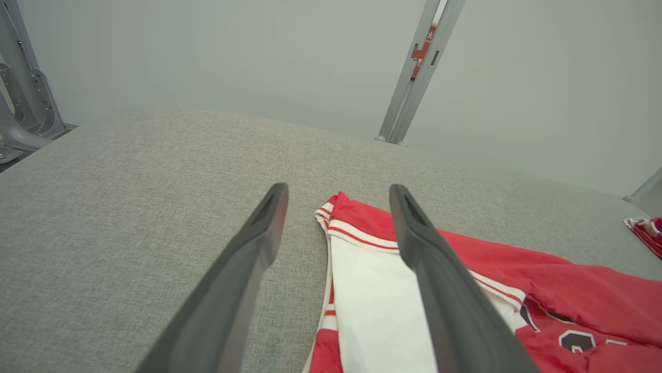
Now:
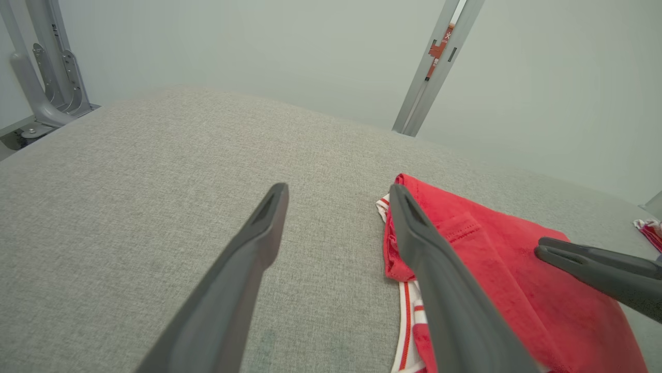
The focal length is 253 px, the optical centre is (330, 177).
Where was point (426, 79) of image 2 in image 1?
[411, 79]
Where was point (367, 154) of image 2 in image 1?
[352, 170]
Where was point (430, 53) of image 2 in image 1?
[413, 56]
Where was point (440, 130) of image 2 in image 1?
[426, 133]
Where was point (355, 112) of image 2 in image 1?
[340, 119]
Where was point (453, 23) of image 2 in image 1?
[435, 22]
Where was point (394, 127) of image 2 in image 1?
[380, 132]
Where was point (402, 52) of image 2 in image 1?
[384, 56]
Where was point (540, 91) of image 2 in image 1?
[523, 90]
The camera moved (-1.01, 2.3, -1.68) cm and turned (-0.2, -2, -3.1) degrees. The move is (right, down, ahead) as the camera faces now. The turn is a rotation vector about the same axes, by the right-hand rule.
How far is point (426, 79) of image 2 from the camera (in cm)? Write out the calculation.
In image 1: (411, 79)
Lens distortion: small
Corrected for the turn = (411, 79) rotated by (0.2, 2, 3.1) degrees = (426, 82)
Shift in y = 82 - 79 = 3 px, too small to triangulate
Depth ~ 67.4 cm
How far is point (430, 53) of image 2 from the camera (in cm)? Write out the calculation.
In image 1: (413, 56)
Lens distortion: small
Corrected for the turn = (413, 56) rotated by (0.2, 2, 3.1) degrees = (430, 58)
Shift in y = 58 - 53 = 5 px, too small to triangulate
Depth ~ 63.5 cm
